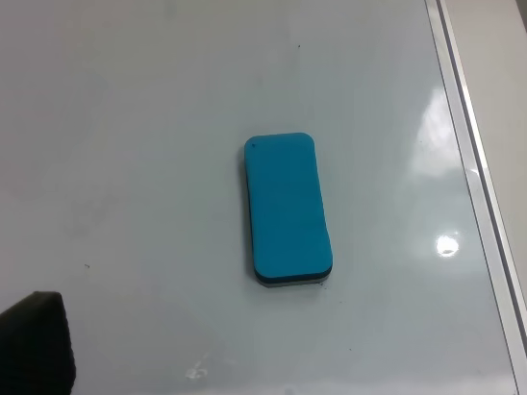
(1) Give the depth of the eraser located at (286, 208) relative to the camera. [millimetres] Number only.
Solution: 429
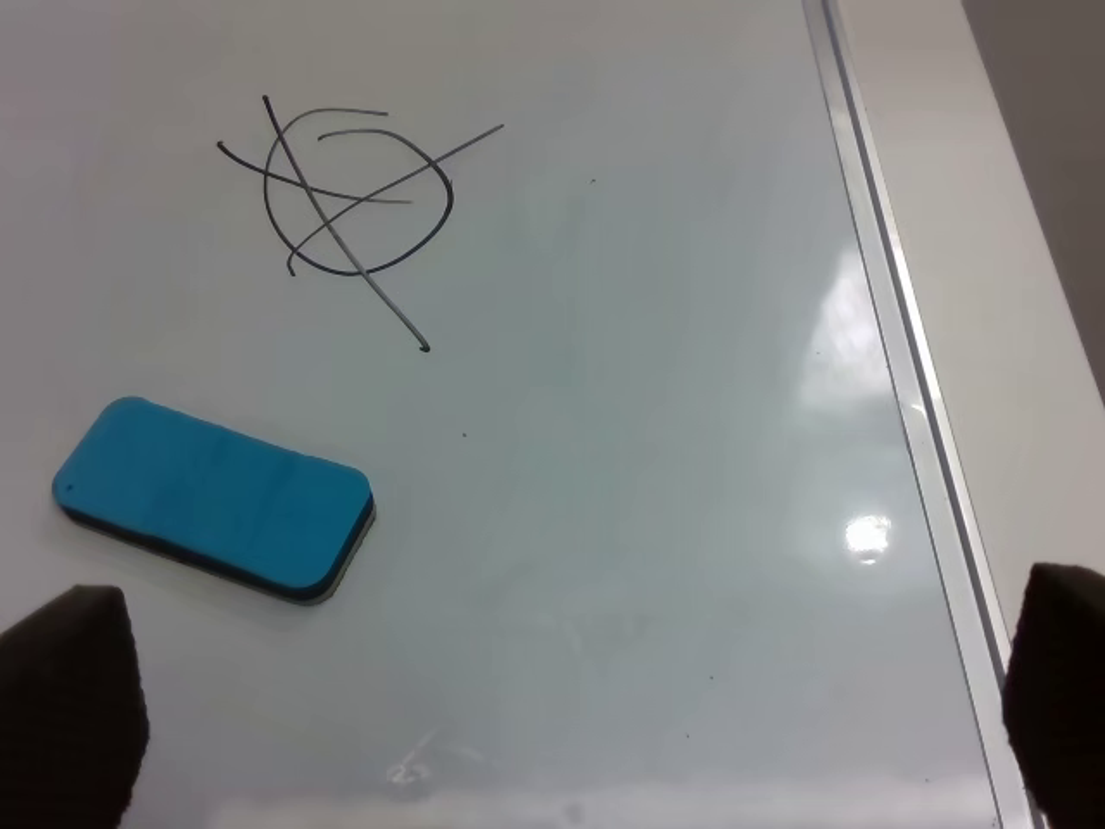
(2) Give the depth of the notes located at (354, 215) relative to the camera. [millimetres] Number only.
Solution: 482
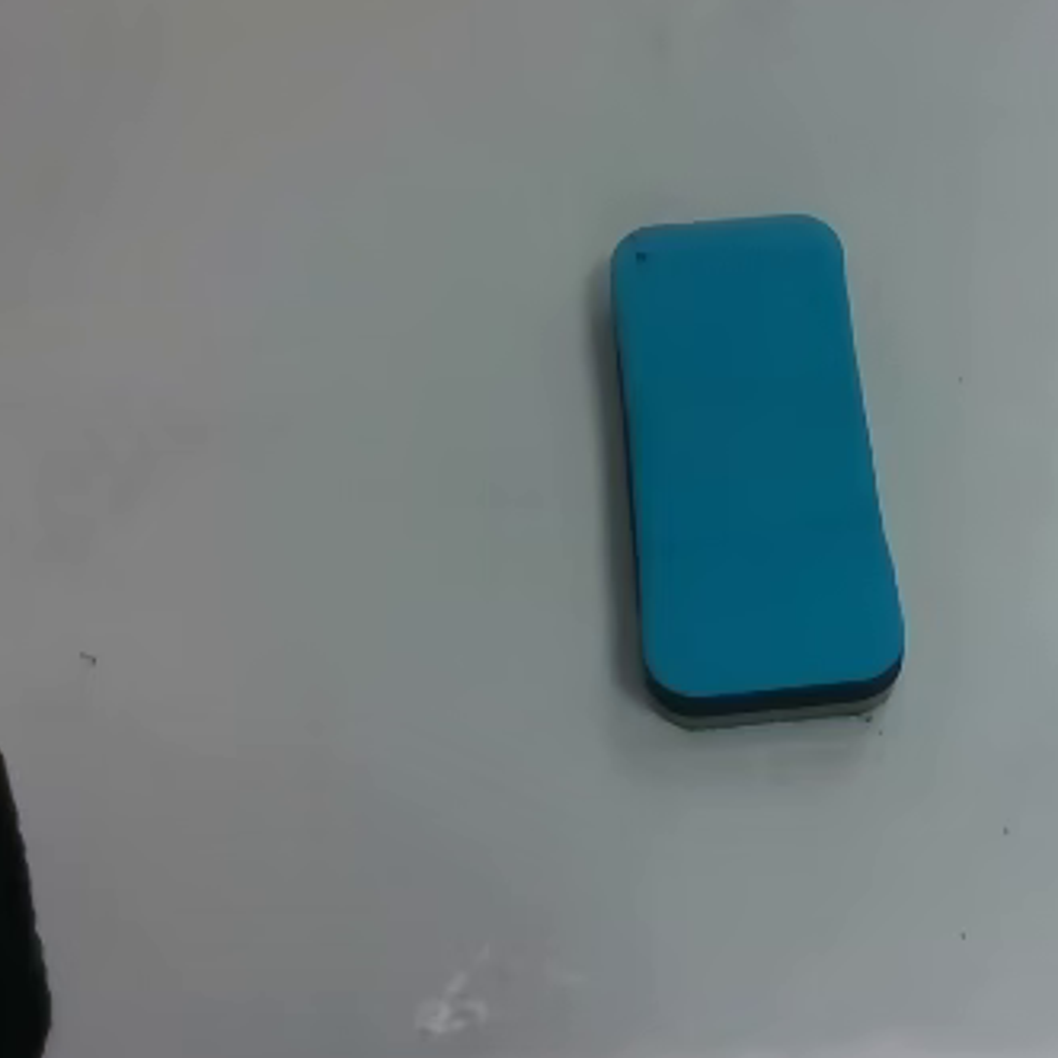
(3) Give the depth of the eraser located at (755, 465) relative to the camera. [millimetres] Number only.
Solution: 429
